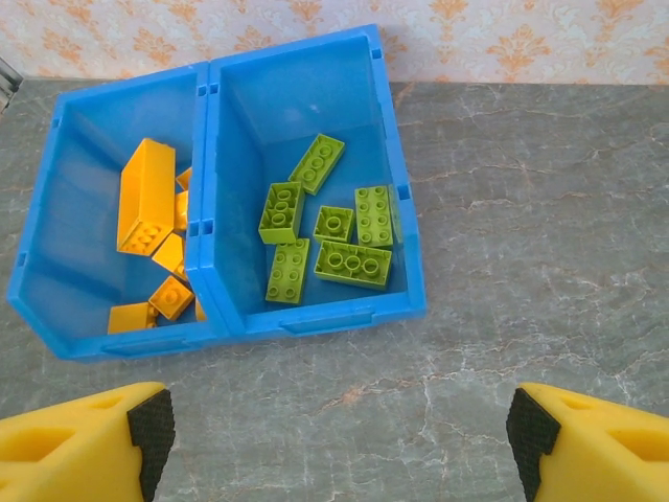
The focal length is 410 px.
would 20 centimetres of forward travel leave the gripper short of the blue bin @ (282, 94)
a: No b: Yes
b
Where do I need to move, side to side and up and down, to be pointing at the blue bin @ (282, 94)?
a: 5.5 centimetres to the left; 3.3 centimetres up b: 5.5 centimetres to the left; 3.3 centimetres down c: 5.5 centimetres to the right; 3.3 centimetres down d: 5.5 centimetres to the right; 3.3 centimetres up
a
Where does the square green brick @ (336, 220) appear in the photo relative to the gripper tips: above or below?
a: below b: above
b
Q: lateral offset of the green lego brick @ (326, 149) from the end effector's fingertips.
1.3 centimetres to the left
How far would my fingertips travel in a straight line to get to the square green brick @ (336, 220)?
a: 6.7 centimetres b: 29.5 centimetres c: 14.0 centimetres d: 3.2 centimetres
b
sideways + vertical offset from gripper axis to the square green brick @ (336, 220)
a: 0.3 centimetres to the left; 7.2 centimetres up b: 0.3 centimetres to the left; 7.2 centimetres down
b
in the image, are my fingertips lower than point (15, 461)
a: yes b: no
b
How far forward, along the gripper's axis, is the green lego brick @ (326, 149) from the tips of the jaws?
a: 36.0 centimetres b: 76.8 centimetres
a
